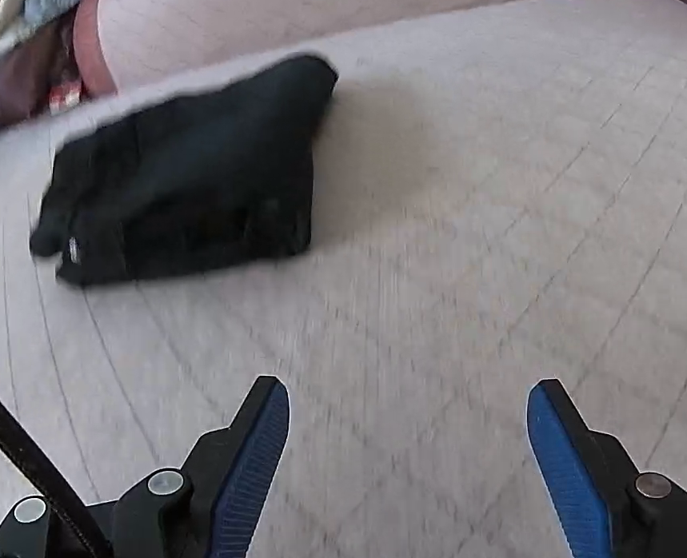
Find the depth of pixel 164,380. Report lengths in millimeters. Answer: 228 millimeters.
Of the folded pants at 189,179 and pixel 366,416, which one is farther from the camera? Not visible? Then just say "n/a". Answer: The folded pants at 189,179.
